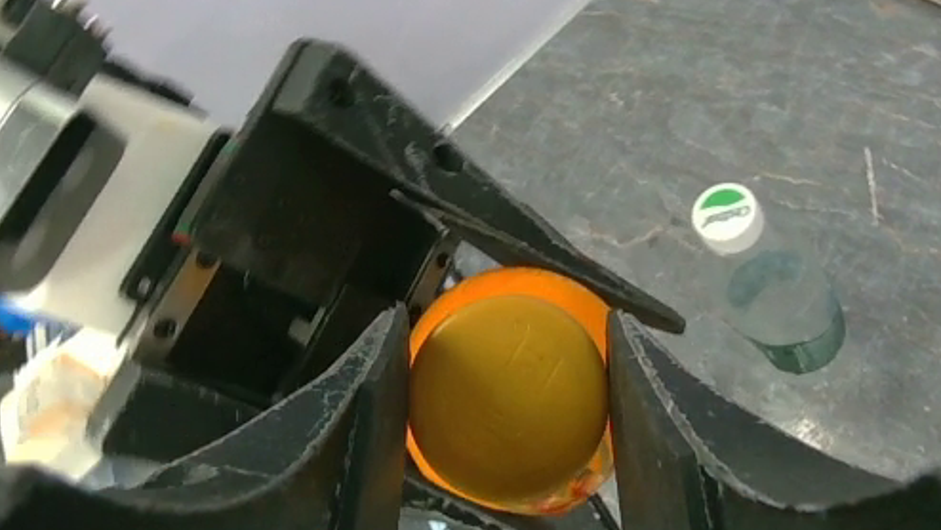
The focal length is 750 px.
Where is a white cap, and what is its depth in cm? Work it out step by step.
Pixel: (726, 214)
Opposite edges: (712, 188), (744, 251)
Span in the image = sqrt((744 - 712)**2 + (251 - 188)**2) = 71 px
True span ~ 3.4 cm
Depth = focal length * true span / span in the image = 750 * 3.4 / 71 = 35.9 cm
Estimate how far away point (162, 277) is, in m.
0.186
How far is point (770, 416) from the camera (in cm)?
53.0
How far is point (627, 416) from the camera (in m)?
0.105
